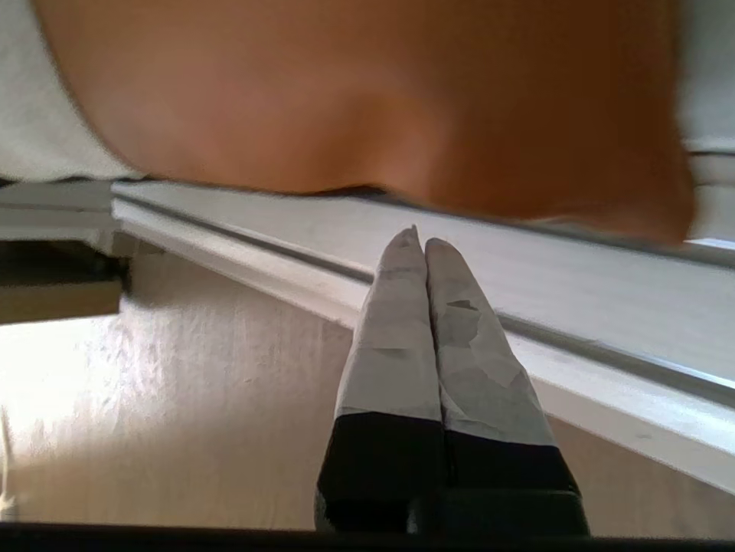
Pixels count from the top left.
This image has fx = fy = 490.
Q: How far away from the viewer does point (338, 133) sit? A rough figure will do.
A: About 0.13 metres
Q: What distance is point (70, 505) from the camera at? A rough figure will do.
A: About 0.86 metres
Q: What's the depth to point (89, 459)? A rough figure will do.
A: About 0.77 metres
Q: Distance of point (317, 247) from the lens? A rough figure will do.
A: About 0.25 metres
